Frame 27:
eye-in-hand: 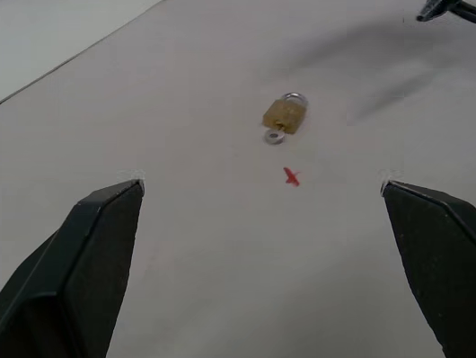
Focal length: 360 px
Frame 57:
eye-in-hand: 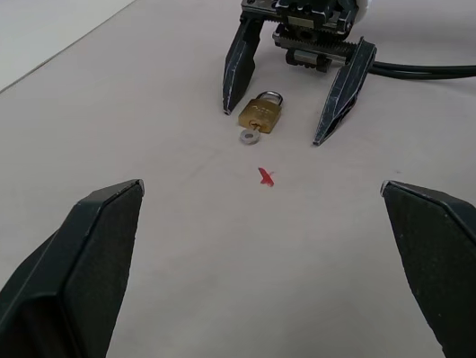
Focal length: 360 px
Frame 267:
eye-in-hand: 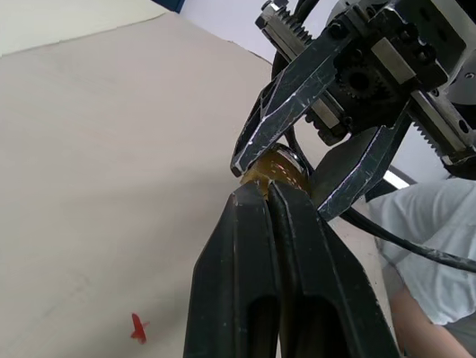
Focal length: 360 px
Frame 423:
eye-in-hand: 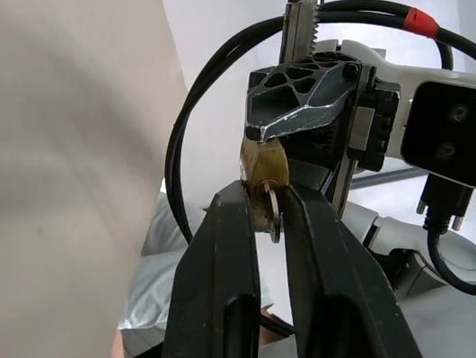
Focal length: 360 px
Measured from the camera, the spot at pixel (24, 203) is 7.4 inches away.
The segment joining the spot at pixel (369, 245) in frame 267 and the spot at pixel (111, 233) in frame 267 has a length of 9.8 inches.
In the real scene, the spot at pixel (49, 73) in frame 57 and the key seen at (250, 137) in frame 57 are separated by 7.7 inches, point to point.
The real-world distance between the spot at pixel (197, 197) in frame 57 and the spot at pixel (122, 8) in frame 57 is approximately 11.5 inches.
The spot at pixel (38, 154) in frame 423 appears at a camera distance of 8.2 inches.
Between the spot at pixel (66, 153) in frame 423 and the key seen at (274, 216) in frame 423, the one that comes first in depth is the key seen at (274, 216) in frame 423.
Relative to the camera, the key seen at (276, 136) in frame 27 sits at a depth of 9.9 inches.
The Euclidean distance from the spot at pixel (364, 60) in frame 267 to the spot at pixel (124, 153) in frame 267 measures 8.5 inches.
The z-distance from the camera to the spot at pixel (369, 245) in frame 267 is 13.9 inches.
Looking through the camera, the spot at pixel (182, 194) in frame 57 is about 8.1 inches away.
